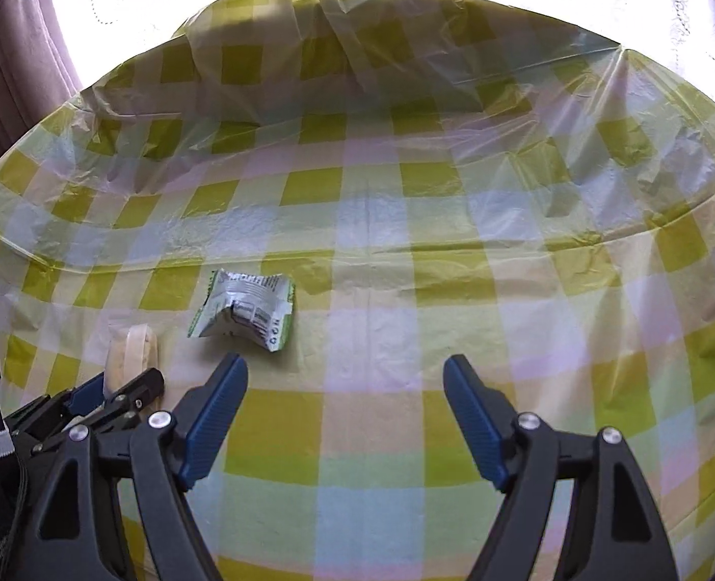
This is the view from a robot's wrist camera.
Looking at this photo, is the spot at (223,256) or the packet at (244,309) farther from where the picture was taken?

Looks like the spot at (223,256).

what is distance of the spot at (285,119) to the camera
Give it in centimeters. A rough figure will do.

Roughly 34 centimeters.

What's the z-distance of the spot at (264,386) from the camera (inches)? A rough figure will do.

Its depth is about 7 inches.

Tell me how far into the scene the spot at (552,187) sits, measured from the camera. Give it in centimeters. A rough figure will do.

Its depth is about 23 centimeters.

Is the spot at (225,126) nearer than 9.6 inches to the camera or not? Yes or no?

no

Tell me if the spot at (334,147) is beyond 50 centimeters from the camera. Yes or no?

no

